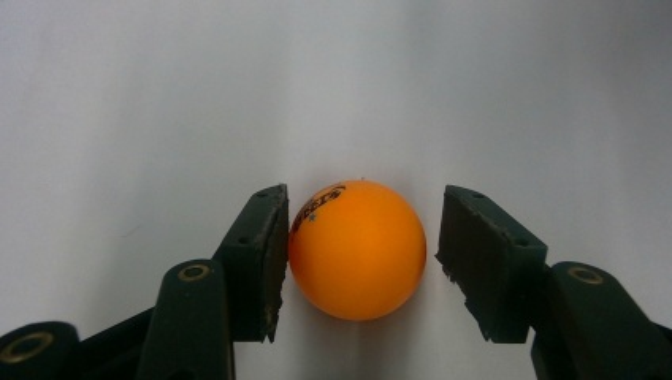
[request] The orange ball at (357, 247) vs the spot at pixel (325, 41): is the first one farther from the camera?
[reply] no
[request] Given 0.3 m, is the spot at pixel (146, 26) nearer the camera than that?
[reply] yes
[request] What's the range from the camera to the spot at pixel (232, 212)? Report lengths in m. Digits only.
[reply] 0.128
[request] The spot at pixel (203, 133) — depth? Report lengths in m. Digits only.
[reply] 0.135
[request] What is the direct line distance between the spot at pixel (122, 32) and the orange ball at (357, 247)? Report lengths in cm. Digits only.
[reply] 14.4
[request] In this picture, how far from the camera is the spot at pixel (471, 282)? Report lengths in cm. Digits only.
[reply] 7.7
